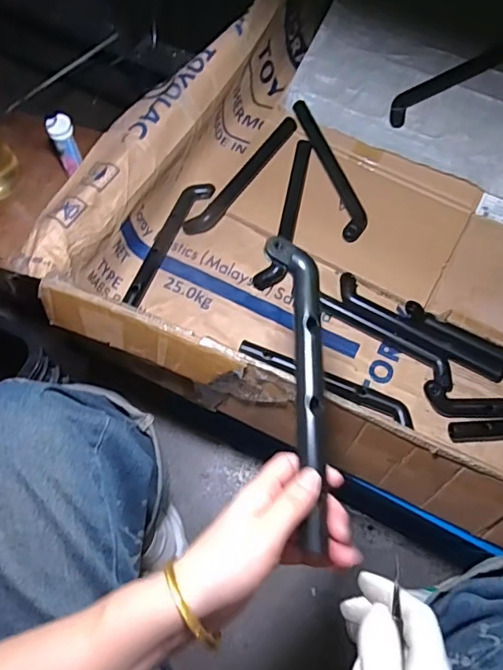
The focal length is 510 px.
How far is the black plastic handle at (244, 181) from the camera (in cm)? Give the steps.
Edge pixels: (296, 124), (189, 235)
Physical size ~ 23.5 cm
Size in the image = sqrt((296 - 189)**2 + (235 - 124)**2) = 154 px
Distance from the camera = focal length * physical size / size in the image = 510 * 23.5 / 154 = 77.8 cm
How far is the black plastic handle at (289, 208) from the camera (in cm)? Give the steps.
Edge pixels: (309, 141), (260, 291)
Physical size ~ 23.4 cm
Size in the image = sqrt((309 - 260)**2 + (291 - 141)**2) = 158 px
Distance from the camera = focal length * physical size / size in the image = 510 * 23.4 / 158 = 75.5 cm
